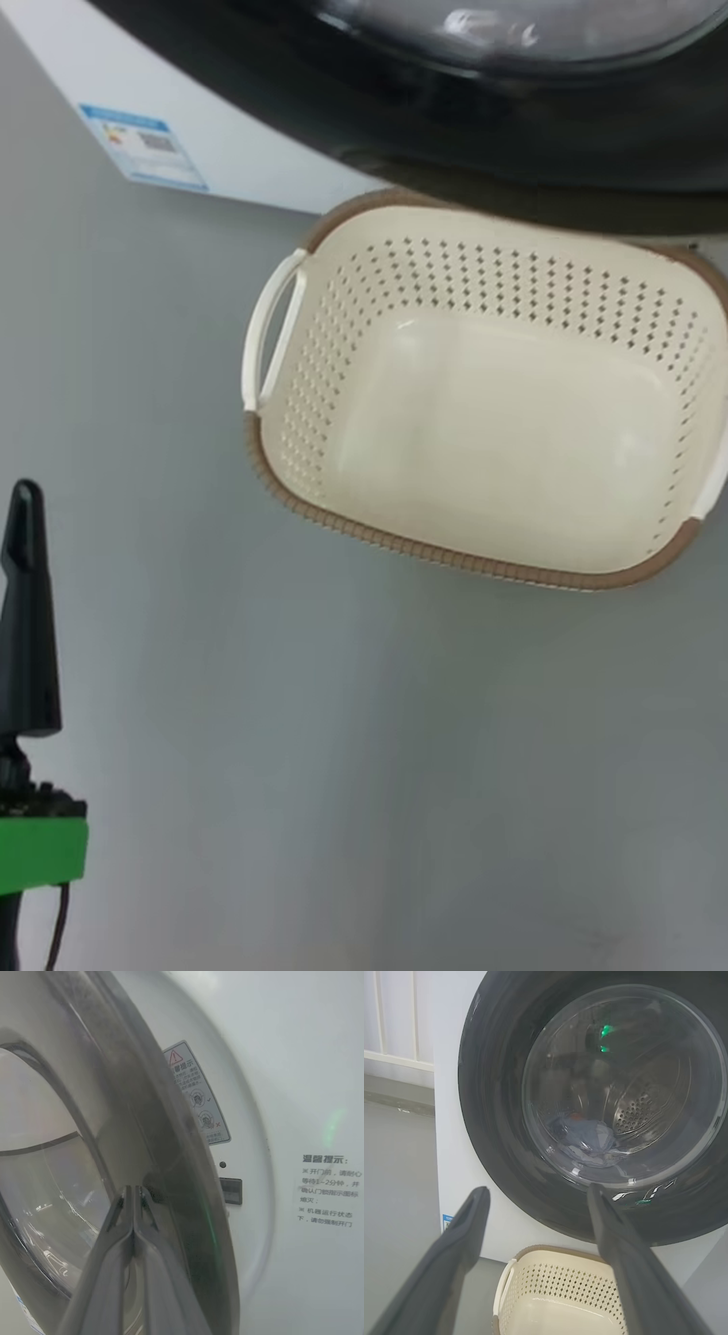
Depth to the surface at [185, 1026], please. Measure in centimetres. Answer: 19.7
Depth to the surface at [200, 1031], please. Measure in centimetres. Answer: 19.6
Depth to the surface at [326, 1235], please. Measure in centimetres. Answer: 19.4
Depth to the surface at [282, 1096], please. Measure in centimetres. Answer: 18.4
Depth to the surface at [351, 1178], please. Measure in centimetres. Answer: 17.6
